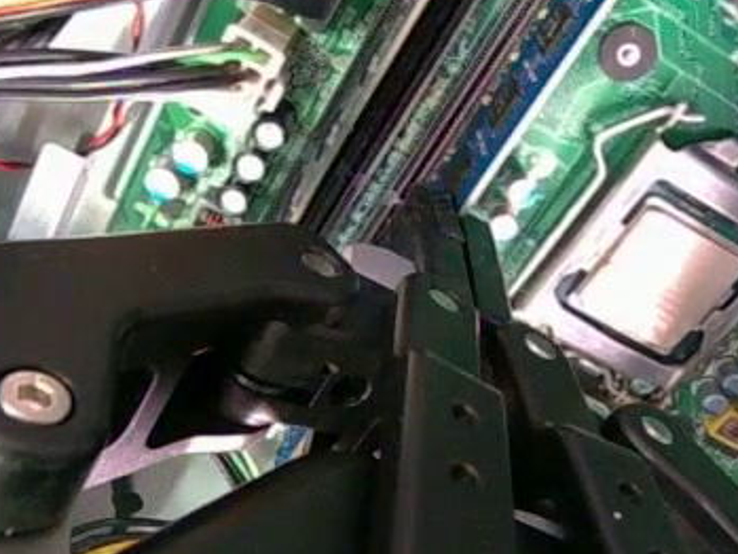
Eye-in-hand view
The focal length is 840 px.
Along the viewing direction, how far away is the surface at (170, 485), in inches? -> Approx. 10.1 in.
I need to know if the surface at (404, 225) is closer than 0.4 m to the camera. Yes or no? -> Yes.
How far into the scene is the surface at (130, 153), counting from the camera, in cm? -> Approx. 20.4 cm.
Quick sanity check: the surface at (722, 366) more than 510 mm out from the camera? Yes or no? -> No.
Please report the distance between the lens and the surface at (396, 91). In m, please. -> Approx. 0.179 m.
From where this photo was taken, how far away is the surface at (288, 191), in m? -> Approx. 0.184 m.
